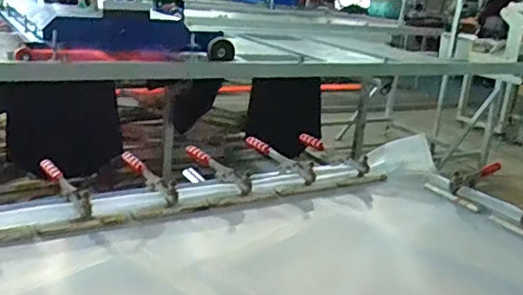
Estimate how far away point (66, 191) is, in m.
0.98
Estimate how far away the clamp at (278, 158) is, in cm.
125.9
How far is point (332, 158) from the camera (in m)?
1.31
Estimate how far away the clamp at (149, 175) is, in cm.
108.0
